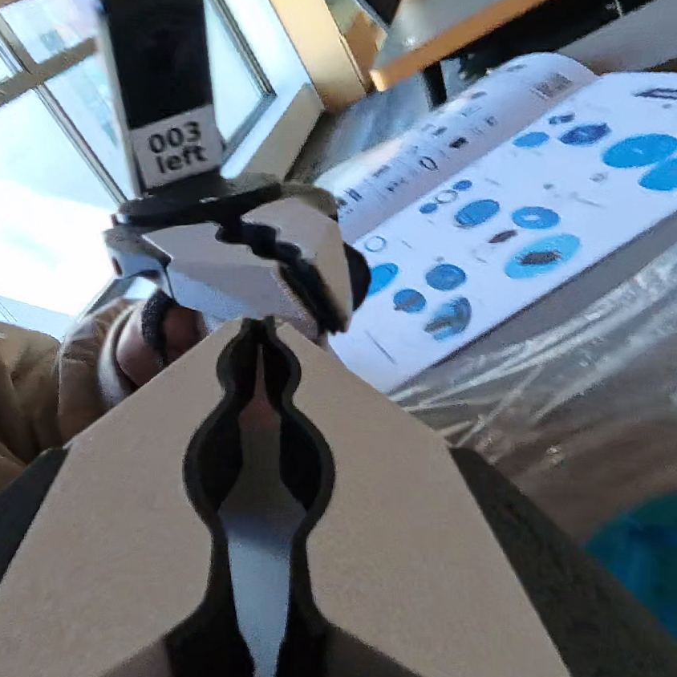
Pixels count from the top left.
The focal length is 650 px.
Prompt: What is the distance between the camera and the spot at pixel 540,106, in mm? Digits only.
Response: 546

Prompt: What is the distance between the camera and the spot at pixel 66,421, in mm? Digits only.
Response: 359

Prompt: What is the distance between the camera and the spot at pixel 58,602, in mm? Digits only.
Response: 67

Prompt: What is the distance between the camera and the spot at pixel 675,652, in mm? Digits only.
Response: 70

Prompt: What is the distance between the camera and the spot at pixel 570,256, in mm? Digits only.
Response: 365

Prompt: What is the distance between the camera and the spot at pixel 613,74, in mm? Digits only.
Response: 525

